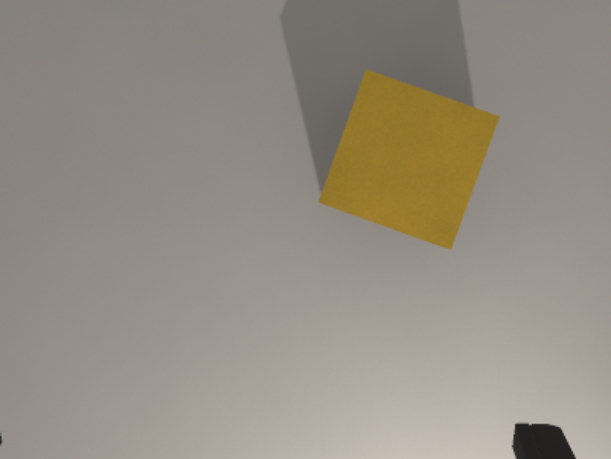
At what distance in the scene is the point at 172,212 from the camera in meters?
0.253

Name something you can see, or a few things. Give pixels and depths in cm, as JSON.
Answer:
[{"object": "cube", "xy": [409, 159], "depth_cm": 21.3}]

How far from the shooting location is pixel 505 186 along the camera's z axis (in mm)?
247

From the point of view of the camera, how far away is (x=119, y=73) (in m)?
0.254

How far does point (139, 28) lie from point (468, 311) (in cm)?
13.3

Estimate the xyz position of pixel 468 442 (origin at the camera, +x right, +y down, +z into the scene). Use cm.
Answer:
(5.0, 6.5, 24.9)

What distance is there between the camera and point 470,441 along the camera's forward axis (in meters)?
0.249

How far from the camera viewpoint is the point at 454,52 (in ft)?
0.813

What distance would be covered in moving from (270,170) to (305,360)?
59 millimetres

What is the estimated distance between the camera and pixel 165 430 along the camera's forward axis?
0.254m

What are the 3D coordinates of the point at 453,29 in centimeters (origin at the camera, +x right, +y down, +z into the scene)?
(4.5, -6.0, 24.8)

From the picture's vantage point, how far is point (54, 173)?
0.255 meters

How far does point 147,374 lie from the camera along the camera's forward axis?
25.4 centimetres
